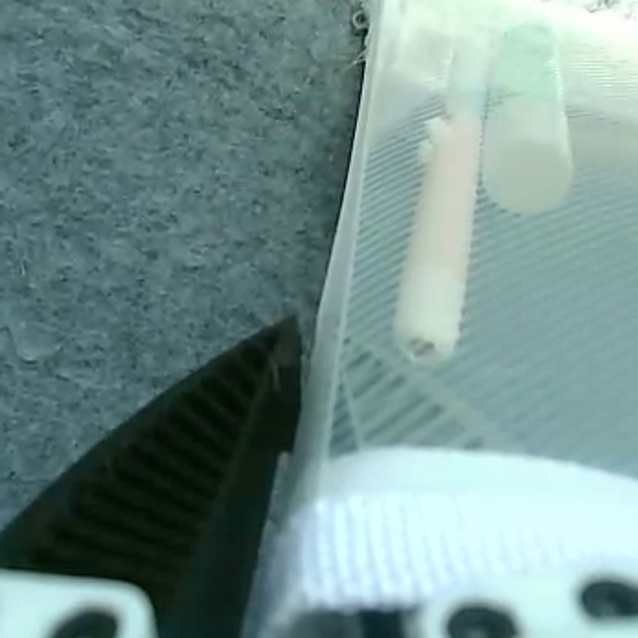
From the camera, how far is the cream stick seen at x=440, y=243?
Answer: The camera is 6.6 inches from the cream stick seen at x=440, y=243.
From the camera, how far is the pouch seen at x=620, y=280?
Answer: The camera is 7.1 inches from the pouch seen at x=620, y=280.
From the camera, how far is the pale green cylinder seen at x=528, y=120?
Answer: The camera is 7.3 inches from the pale green cylinder seen at x=528, y=120.
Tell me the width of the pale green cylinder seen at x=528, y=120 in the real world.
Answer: Something like 0.7 inches.
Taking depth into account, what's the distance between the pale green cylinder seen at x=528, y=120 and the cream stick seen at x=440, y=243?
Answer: Looks like 1.6 inches.
